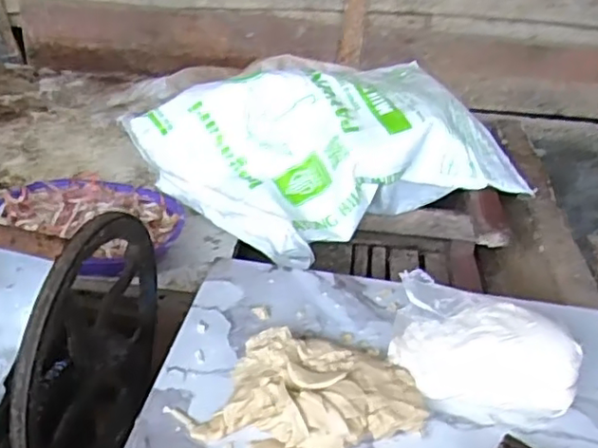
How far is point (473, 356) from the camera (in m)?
0.522
